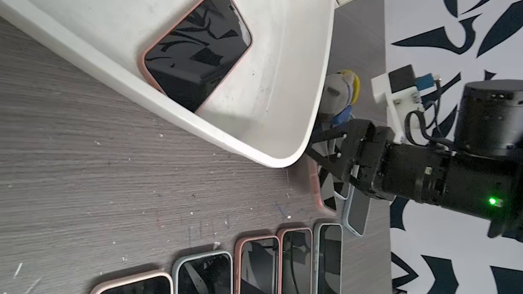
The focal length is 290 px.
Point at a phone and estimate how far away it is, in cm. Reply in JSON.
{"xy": [187, 62], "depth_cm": 29.7}
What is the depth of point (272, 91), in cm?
37.8
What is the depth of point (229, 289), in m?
0.331
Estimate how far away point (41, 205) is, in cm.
21.9
